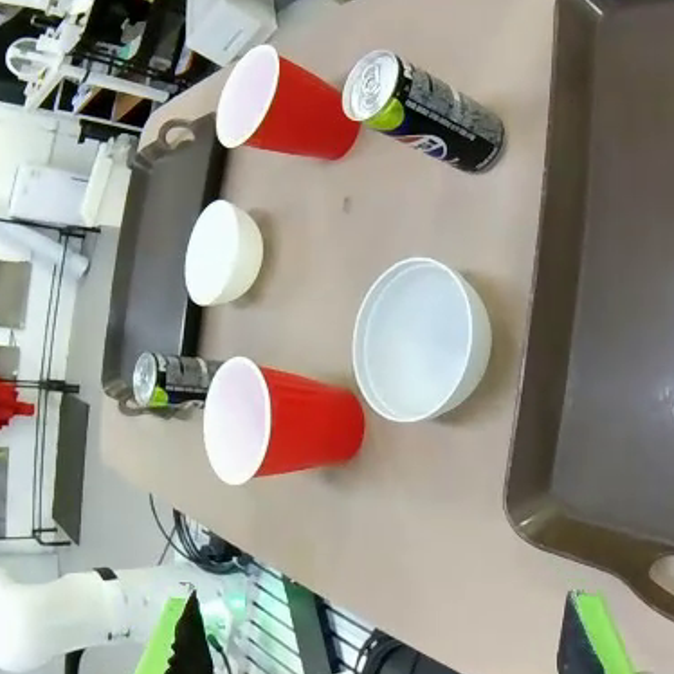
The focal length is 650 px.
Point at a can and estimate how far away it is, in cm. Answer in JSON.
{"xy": [395, 98], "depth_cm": 36.7}
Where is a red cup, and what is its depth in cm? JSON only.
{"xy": [276, 107], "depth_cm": 48.6}
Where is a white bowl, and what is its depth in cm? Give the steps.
Location: (424, 319)
Endpoints: (422, 258), (422, 418)
Size in pixels = 418 − 258 = 160 px
Real size ≈ 11.3 cm
Distance from the camera = focal length × real size ÷ size in pixels = 650 × 11.3 ÷ 160 = 45.9 cm
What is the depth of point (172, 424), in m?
0.810
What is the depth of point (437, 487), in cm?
48.1
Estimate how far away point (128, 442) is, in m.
0.914
